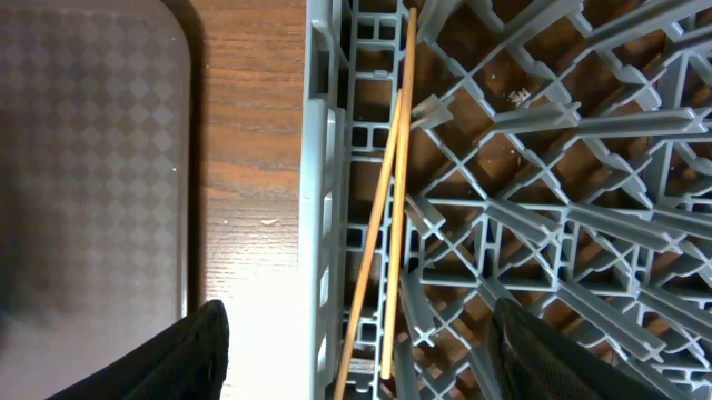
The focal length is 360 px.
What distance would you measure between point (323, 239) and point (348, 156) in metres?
0.078

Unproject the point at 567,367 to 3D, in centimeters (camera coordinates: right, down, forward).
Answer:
(4.0, 3.1, 6.6)

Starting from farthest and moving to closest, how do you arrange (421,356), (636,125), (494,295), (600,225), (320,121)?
(421,356) > (494,295) > (600,225) > (636,125) > (320,121)

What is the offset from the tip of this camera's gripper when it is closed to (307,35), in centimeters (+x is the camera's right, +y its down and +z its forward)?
(-1.8, -10.1, 5.2)

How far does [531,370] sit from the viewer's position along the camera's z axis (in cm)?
7.6

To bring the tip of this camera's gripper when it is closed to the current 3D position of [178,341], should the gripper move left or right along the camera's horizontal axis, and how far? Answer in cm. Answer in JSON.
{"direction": "left", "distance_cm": 3.2}

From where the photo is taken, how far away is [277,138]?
10.01 inches

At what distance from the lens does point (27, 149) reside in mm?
261

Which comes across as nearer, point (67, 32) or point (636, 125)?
point (636, 125)

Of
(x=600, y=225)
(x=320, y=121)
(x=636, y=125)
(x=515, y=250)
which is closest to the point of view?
(x=320, y=121)

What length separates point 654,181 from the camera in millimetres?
232

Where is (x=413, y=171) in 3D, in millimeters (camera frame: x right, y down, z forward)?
(42, -18, 249)

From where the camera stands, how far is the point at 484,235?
237 mm

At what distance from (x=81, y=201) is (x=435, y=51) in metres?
0.273

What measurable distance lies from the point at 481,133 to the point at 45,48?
0.308m

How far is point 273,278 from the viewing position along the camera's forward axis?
26.9cm

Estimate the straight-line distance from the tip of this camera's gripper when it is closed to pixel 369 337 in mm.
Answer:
172

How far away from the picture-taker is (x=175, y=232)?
0.265 m

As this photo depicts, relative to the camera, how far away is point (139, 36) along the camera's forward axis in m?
0.246

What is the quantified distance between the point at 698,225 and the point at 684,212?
12 millimetres

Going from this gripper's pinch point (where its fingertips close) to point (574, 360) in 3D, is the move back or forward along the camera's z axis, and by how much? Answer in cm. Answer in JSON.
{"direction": "back", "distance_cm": 2.7}

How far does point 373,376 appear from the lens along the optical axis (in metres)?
0.272

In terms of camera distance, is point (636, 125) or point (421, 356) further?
point (421, 356)

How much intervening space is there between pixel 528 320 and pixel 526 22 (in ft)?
0.556

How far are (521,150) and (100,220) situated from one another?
11.85 inches

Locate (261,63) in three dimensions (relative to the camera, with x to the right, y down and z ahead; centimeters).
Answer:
(-6.2, -9.3, 24.7)
